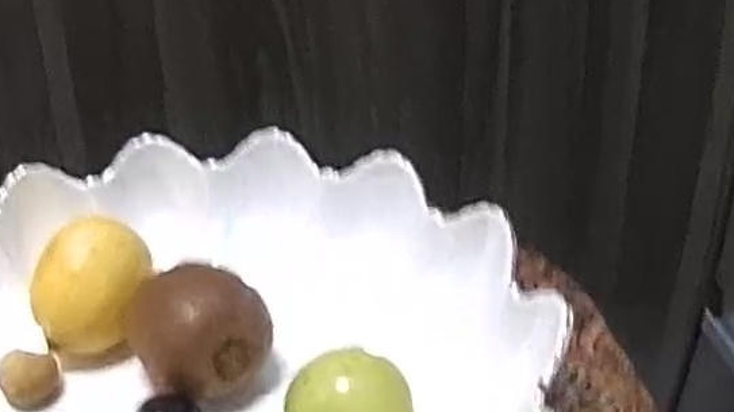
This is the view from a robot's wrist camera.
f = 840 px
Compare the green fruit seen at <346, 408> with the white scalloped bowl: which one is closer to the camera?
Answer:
green fruit
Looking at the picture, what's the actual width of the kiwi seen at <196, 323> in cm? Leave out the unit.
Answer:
5.9
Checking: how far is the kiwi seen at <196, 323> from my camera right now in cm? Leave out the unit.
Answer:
31.7
